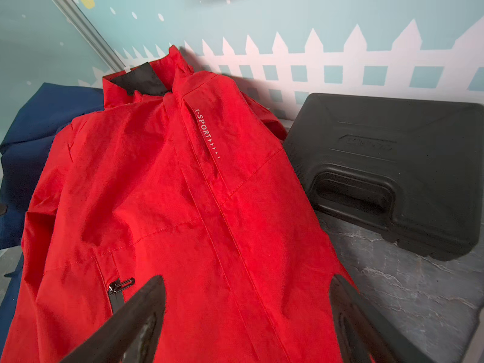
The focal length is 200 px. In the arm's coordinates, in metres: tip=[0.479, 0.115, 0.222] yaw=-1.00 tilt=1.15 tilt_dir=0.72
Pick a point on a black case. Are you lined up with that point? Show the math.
Black case: pixel (386, 158)
Going straight down, the gripper lands at: (293, 322)
Offset right in the image ≈ 0.140 m
Offset up in the image ≈ 0.161 m
Image right, in the arm's axes = (cos(yaw), sin(yaw)) = (cos(-1.00), sin(-1.00)) = (0.540, -0.841)
Image up, in the arm's axes = (-sin(yaw), cos(yaw)) = (0.841, 0.540)
Move = offset right · image right + offset up · image up = 0.140 · (0.540, -0.841) + 0.161 · (0.841, 0.540) = (0.211, -0.031) m
New position = tip + move = (0.479, 0.115) + (0.211, -0.031) = (0.690, 0.084) m
Length of the move = √(0.211² + (-0.031)²) = 0.213 m
Lined up (within 0.02 m)? 0.213 ≥ 0.02, so no
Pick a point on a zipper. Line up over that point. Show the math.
Zipper: pixel (116, 289)
Going straight down, the gripper lands at: (293, 322)
Offset right in the image ≈ -0.214 m
Offset up in the image ≈ 0.033 m
Image right, in the arm's axes = (cos(yaw), sin(yaw)) = (cos(-1.00), sin(-1.00)) = (0.540, -0.841)
Image up, in the arm's axes = (-sin(yaw), cos(yaw)) = (0.841, 0.540)
Move = offset right · image right + offset up · image up = -0.214 · (0.540, -0.841) + 0.033 · (0.841, 0.540) = (-0.088, 0.198) m
New position = tip + move = (0.479, 0.115) + (-0.088, 0.198) = (0.391, 0.313) m
Length of the move = √((-0.088)² + 0.198²) = 0.217 m
Lined up before the move (within 0.02 m)? 0.217 ≥ 0.02, so no
